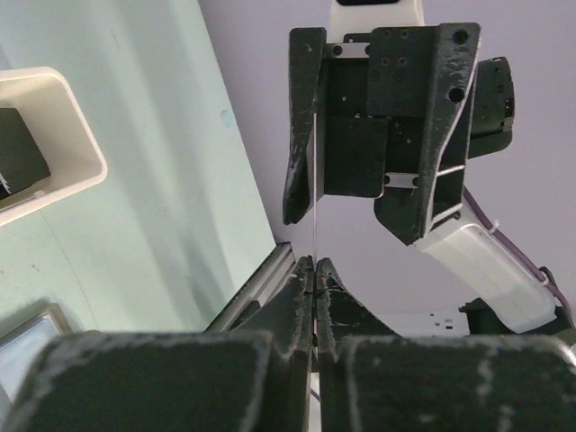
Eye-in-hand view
proximity winner point (58,280) vs point (362,52) = Point (362,52).
deeper object, point (158,143) vs point (401,302) = Point (401,302).
point (541,222) vs point (66,203) nearer = Point (66,203).
point (80,314) distance from viewpoint = 0.38m.
